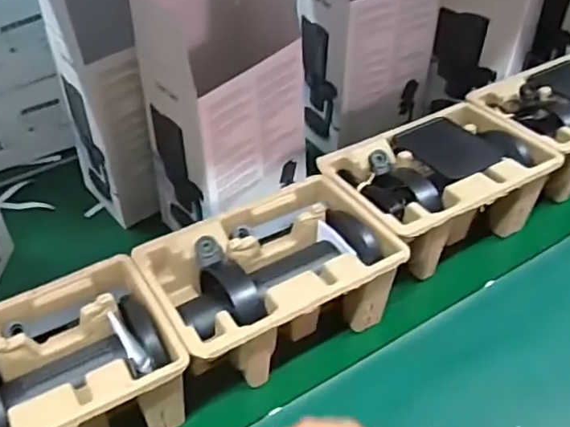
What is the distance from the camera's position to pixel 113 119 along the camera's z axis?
2.065 ft

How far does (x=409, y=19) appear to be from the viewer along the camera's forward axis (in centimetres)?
74.9

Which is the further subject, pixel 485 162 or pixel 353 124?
pixel 353 124

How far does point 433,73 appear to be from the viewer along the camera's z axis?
2.744 ft

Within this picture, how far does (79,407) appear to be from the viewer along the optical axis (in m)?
0.42

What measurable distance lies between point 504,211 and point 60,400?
1.723ft

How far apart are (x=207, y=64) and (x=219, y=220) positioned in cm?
19.4

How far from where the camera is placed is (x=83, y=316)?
19.53 inches

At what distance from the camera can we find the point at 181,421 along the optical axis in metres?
0.52

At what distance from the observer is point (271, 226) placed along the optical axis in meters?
0.60

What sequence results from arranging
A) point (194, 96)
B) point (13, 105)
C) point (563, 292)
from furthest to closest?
point (13, 105)
point (563, 292)
point (194, 96)

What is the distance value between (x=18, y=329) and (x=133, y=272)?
0.365 feet

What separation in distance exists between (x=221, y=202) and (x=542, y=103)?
430 millimetres

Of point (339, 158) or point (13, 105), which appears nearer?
point (339, 158)

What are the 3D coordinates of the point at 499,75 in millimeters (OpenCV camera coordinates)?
(278, -181, 790)

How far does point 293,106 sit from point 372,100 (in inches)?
7.74

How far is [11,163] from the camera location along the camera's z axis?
31.05 inches

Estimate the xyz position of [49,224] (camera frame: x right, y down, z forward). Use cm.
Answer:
(-31.9, 1.4, 75.3)

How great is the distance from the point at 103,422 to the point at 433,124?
1.629 ft

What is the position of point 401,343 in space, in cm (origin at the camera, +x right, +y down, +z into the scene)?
(11.8, 13.3, 60.0)

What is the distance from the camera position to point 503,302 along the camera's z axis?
635mm

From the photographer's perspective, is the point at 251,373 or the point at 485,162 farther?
the point at 485,162

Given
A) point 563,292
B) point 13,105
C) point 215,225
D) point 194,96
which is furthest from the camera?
point 13,105
